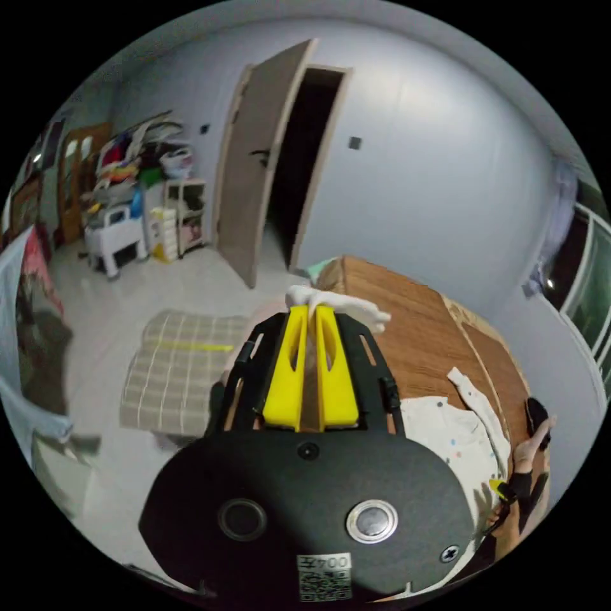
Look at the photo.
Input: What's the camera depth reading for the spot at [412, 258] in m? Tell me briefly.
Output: It's roughly 1.68 m from the lens.
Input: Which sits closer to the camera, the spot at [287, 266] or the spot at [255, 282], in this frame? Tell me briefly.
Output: The spot at [255, 282], it seems.
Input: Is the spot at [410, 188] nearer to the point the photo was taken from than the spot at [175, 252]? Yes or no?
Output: yes
